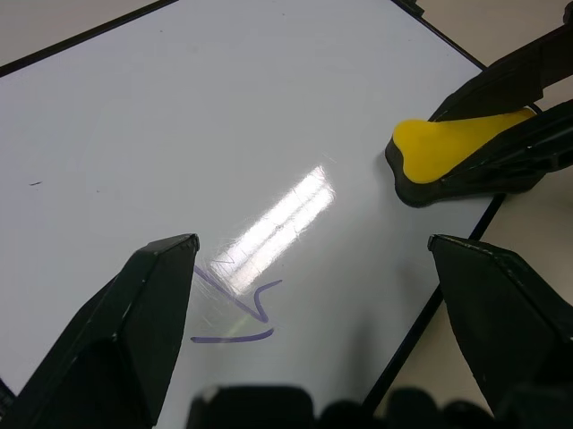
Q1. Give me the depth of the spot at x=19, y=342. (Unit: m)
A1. 0.106m.

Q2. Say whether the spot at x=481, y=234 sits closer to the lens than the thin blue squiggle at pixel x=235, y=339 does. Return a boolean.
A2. False

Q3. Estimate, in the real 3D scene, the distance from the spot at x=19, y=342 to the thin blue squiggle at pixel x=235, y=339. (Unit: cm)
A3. 6.6cm.

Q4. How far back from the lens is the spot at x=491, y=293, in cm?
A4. 7.3cm.

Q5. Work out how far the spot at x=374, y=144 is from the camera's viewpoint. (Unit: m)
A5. 0.179m.

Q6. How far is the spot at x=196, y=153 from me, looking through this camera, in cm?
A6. 15.3cm.

